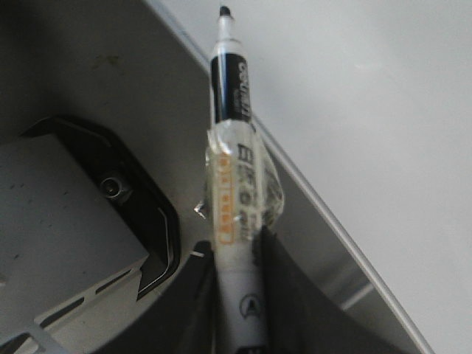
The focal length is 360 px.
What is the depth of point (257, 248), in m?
0.108
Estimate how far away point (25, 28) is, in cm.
106.1
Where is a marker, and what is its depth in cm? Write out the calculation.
Position in the image: (237, 158)
Endpoints: (209, 180), (263, 180)
Apparent span = 263 - 209 = 54 px
True span ≈ 1.8 cm
Distance = focal length * true span / apparent span = 360 * 1.8 / 54 = 12.0 cm
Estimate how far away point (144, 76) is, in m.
1.077
